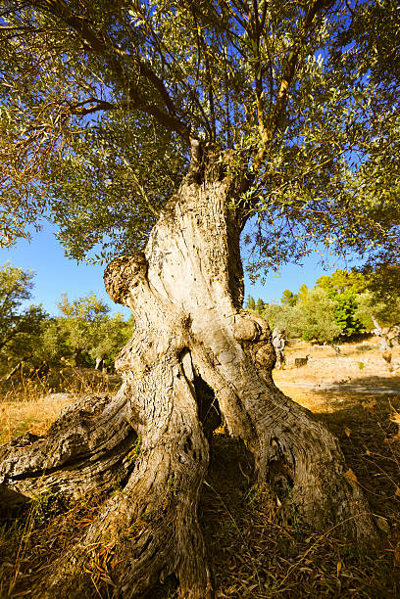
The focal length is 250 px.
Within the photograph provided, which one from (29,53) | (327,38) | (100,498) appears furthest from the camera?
(327,38)

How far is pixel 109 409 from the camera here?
3.61 meters

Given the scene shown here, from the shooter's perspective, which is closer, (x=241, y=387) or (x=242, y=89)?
(x=241, y=387)

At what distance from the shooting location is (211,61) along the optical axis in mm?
5535

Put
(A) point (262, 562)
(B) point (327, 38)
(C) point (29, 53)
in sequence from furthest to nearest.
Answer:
(B) point (327, 38), (C) point (29, 53), (A) point (262, 562)

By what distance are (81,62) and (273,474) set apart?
7943 mm

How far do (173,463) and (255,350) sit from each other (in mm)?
1842

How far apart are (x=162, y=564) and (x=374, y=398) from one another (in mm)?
8083

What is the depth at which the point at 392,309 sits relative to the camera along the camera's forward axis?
22.6 meters

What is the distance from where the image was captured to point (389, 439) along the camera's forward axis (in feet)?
13.0

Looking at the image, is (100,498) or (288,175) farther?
(288,175)

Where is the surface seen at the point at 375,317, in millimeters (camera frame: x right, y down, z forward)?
(24778, 2554, 34688)

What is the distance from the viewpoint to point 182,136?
5977 millimetres

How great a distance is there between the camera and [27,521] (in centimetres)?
249

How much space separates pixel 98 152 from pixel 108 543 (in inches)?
268

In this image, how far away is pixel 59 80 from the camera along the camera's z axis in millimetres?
4785

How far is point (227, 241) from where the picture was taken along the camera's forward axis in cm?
462

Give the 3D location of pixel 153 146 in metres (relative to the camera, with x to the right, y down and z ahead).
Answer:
(-1.13, -3.74, 6.00)

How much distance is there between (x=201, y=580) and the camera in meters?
1.90

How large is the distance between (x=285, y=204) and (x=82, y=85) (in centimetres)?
480

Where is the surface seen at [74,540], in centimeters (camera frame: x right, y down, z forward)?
(-119, 229, 233)

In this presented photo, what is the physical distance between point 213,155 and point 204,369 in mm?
4283

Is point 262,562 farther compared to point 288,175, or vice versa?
point 288,175
